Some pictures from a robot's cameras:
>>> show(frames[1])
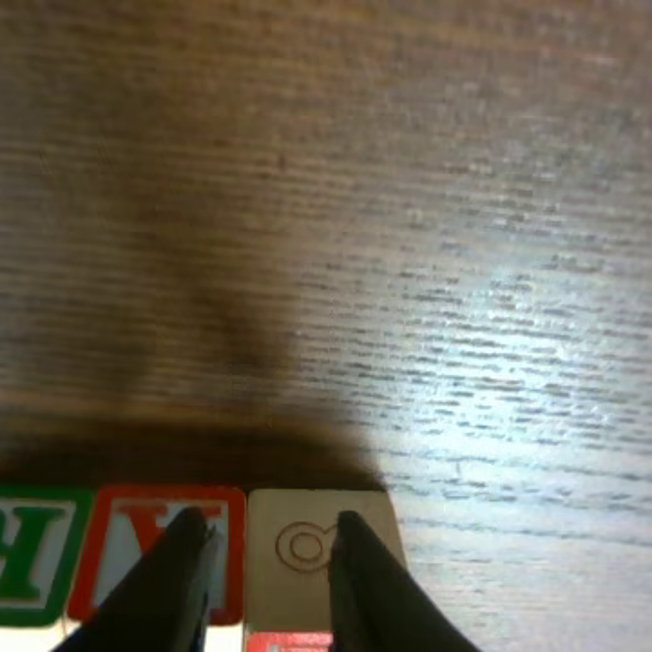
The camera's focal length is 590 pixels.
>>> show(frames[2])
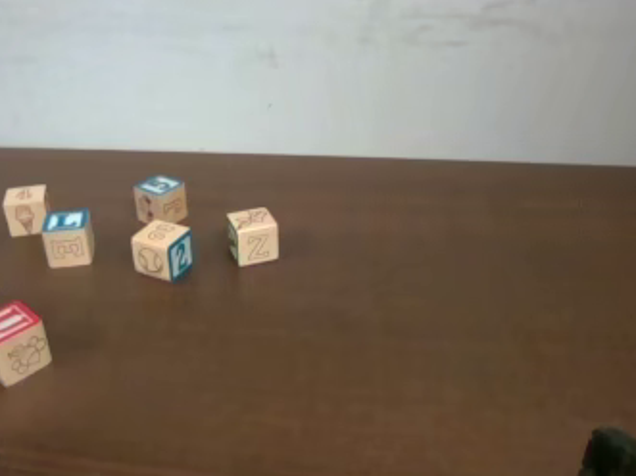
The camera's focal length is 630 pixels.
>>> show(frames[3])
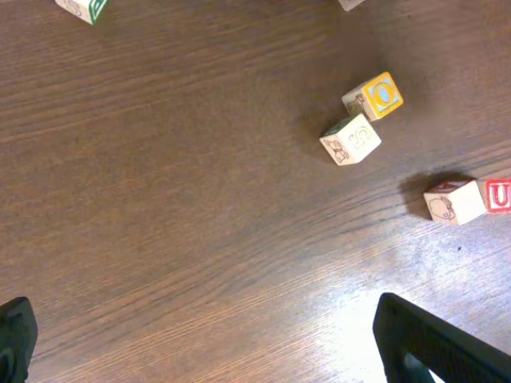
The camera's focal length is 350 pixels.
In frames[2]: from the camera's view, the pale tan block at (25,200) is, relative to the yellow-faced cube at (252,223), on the left.
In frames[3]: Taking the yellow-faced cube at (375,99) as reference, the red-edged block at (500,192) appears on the right side in the photo.
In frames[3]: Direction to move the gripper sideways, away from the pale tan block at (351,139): left.
